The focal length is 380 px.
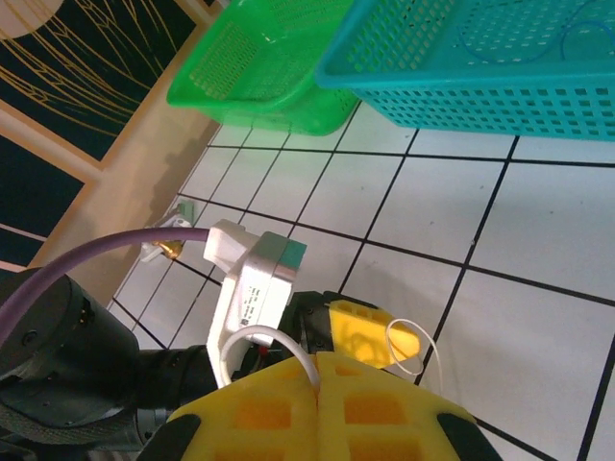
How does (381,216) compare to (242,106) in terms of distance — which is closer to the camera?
(381,216)

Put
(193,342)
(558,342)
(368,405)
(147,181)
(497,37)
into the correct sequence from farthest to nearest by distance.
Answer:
(147,181), (193,342), (497,37), (558,342), (368,405)

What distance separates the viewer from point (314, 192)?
0.442m

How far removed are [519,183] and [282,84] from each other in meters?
0.420

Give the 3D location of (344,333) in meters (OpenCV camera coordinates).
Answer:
(0.024, 0.065, 0.247)

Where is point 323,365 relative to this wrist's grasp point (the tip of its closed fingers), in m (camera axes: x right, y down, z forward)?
(0.001, -0.006, -0.011)

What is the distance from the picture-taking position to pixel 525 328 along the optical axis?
0.251 metres

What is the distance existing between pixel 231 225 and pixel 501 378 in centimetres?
19.9

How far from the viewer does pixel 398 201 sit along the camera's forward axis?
1.194 ft

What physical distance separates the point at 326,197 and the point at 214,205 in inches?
8.20

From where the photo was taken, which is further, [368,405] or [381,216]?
[381,216]

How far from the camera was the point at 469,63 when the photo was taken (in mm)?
392

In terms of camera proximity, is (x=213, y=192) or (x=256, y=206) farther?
(x=213, y=192)

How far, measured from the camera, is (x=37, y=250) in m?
0.593

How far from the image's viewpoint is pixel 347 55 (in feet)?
1.219

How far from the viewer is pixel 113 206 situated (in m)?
0.659

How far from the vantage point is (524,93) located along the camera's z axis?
250 mm

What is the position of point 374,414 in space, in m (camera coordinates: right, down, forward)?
(0.013, 0.034, 0.071)

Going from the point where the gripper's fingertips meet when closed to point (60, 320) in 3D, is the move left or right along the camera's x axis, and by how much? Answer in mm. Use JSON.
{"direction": "left", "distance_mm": 104}

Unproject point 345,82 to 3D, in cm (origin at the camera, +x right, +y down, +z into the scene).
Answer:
(3.2, -12.9, 32.1)

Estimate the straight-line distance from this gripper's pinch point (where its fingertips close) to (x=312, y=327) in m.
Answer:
0.158

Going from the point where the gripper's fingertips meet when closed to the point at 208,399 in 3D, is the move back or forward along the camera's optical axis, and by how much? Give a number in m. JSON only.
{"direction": "back", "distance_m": 0.024}

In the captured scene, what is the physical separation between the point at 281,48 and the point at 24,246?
53.0cm

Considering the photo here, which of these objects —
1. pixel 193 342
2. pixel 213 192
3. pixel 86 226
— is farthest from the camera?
pixel 86 226

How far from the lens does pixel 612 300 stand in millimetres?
230

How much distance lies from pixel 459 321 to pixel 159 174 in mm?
600

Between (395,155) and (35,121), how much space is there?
0.534m
